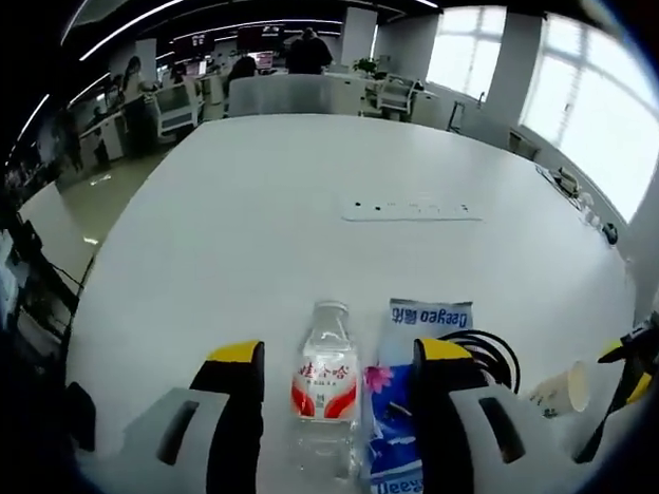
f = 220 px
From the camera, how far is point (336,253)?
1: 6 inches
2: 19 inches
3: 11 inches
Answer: 3
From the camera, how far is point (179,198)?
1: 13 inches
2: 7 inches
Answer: 1
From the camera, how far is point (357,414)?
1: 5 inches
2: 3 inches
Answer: 1
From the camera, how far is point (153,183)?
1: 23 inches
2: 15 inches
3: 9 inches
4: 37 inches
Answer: 2
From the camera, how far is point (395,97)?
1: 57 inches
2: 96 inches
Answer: 2
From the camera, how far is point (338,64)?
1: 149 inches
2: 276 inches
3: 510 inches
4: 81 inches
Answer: 1
